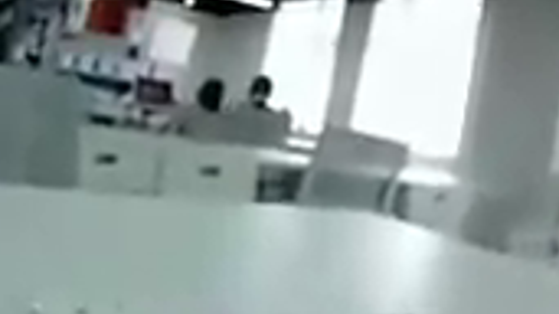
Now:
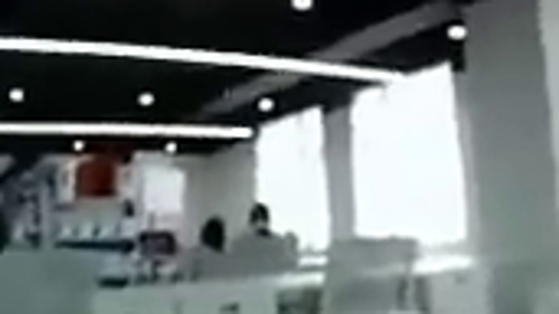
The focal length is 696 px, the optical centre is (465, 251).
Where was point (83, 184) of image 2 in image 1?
[94, 18]
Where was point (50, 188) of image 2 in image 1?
[62, 14]
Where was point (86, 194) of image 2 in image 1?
[95, 28]
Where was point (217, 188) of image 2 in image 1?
[225, 50]
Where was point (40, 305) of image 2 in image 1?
[27, 128]
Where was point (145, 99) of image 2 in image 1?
out of view
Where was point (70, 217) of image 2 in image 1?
[73, 47]
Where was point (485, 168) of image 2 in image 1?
[492, 96]
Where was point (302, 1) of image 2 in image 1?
out of view
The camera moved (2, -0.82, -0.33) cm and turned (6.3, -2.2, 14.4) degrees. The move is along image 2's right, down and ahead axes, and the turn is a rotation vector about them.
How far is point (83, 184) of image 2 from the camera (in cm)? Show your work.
Match in image 1: (94, 18)
Lens distortion: too large to triangulate
Depth ≈ 547.9 cm
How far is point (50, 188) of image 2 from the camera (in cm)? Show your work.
Match in image 1: (62, 14)
Lens distortion: too large to triangulate
Depth ≈ 530.1 cm
